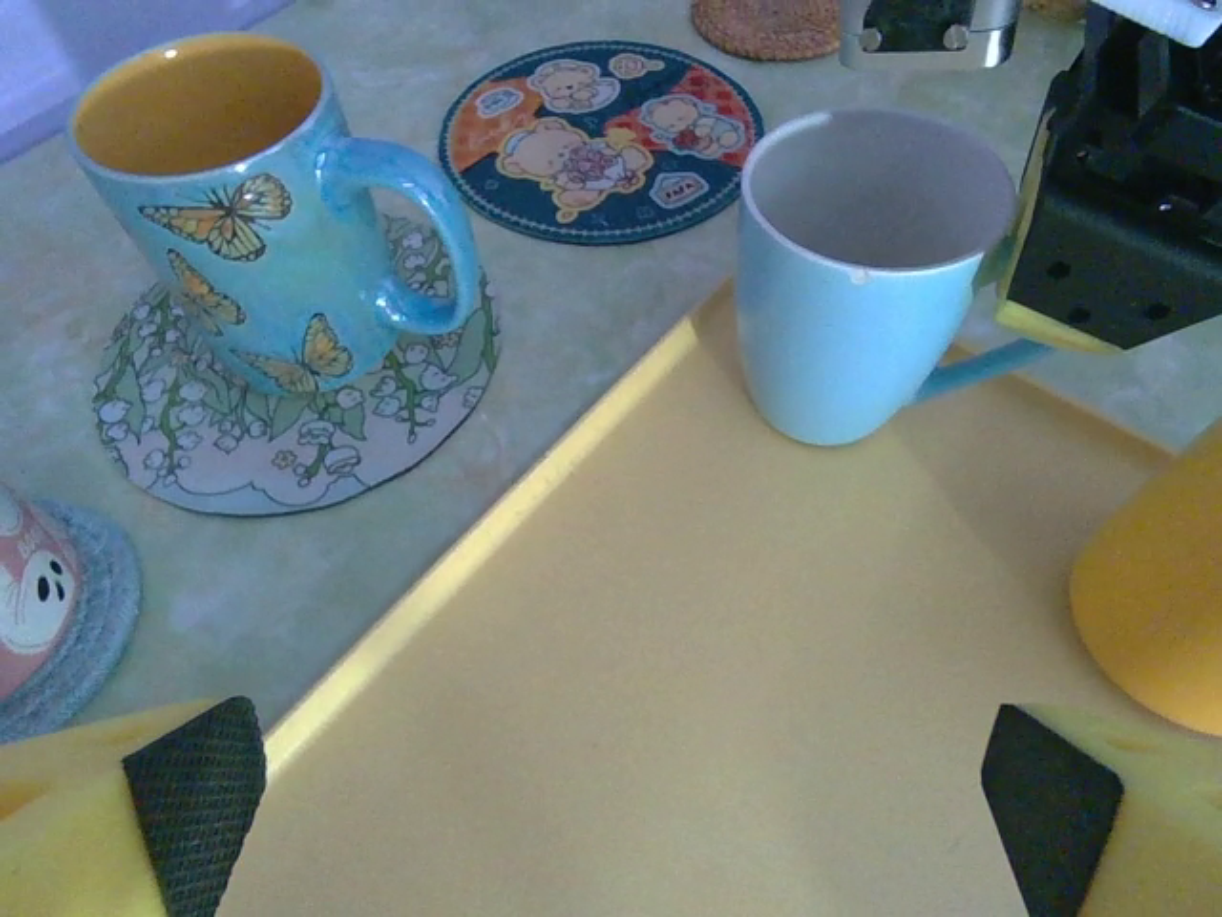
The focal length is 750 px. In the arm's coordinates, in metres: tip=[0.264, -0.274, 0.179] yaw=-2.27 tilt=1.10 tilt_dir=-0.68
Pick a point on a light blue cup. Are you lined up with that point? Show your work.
Light blue cup: at (869, 287)
Where the gripper would land if lowered straight down: (632, 848)
Offset right in the picture ≈ 0.072 m
Offset up in the picture ≈ 0.140 m
Picture right, in the arm's axes = (cos(yaw), sin(yaw)) = (cos(-2.27), sin(-2.27)) = (-0.644, -0.765)
Picture up, in the arm's axes = (-sin(yaw), cos(yaw)) = (0.765, -0.644)
Move = offset right × picture right + offset up × picture up = 0.072 × (-0.644, -0.765) + 0.140 × (0.765, -0.644) = (0.061, -0.145) m
Goal = tip + move = (0.264, -0.274) + (0.061, -0.145) = (0.325, -0.419) m
Length of the move = √(0.061² + (-0.145)²) = 0.157 m
Lined up (within 0.02 m)? 0.157 ≥ 0.02, so no
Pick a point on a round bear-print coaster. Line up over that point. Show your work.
Round bear-print coaster: at (602, 138)
Where the gripper would land if lowered straight down: (632, 848)
Offset right in the picture ≈ -0.018 m
Offset up in the picture ≈ 0.354 m
Picture right, in the arm's axes = (cos(yaw), sin(yaw)) = (cos(-2.27), sin(-2.27)) = (-0.644, -0.765)
Picture up, in the arm's axes = (-sin(yaw), cos(yaw)) = (0.765, -0.644)
Move = offset right × picture right + offset up × picture up = -0.018 × (-0.644, -0.765) + 0.354 × (0.765, -0.644) = (0.282, -0.214) m
Goal = tip + move = (0.264, -0.274) + (0.282, -0.214) = (0.546, -0.488) m
Length of the move = √(0.282² + (-0.214)²) = 0.354 m
Lined up already (within 0.02 m)? 0.354 ≥ 0.02, so no
